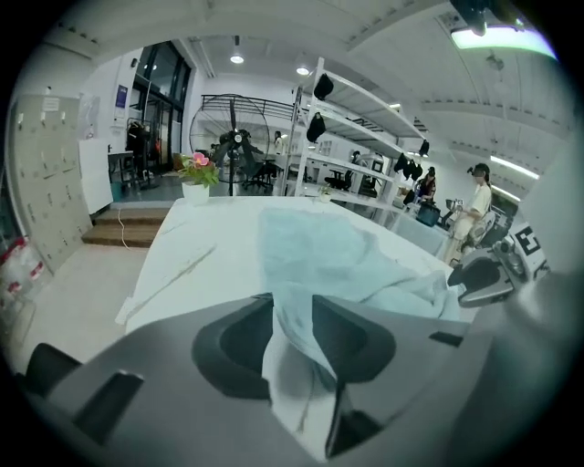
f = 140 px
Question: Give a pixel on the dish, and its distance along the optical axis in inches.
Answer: Dish not found

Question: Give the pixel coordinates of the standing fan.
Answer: (231, 145)

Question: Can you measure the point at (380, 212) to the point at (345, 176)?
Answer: About 43.4 inches

